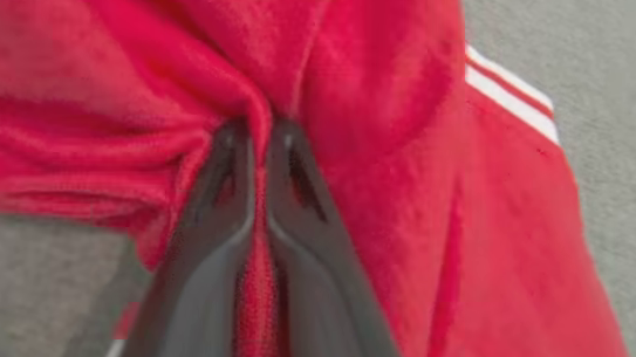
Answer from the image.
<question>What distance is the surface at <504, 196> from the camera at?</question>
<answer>Somewhere near 12.0 centimetres.</answer>
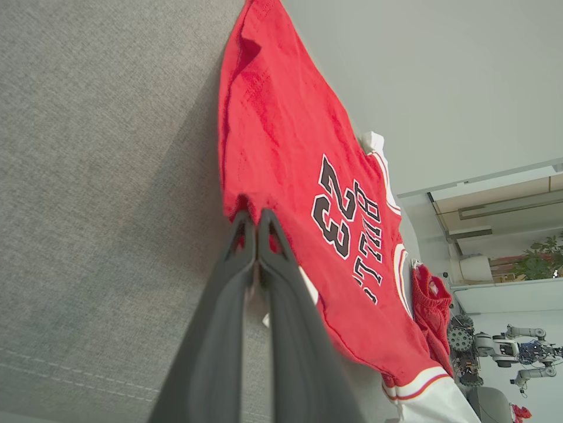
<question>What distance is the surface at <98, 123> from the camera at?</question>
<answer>Somewhere near 13.2 centimetres.</answer>
